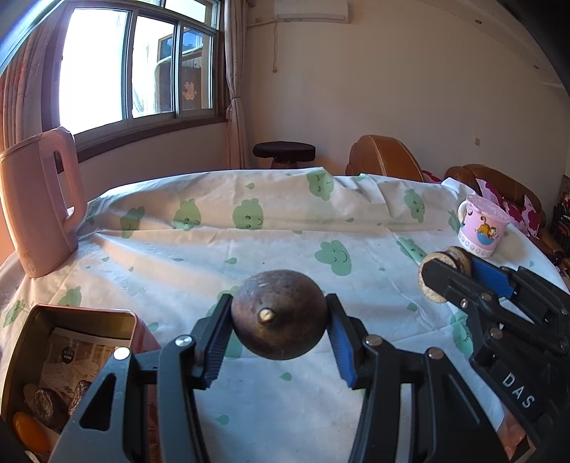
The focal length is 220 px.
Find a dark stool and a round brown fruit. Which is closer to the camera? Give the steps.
Dark stool: at (284, 151), depth ≈ 182.0 cm
Round brown fruit: at (280, 321), depth ≈ 8.7 cm
Comparison: 8.7 < 182.0
Answer: round brown fruit
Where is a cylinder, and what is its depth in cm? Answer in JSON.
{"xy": [456, 256], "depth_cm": 10.1}
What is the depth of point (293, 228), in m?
0.307
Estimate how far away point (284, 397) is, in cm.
12.4
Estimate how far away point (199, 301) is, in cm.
19.5
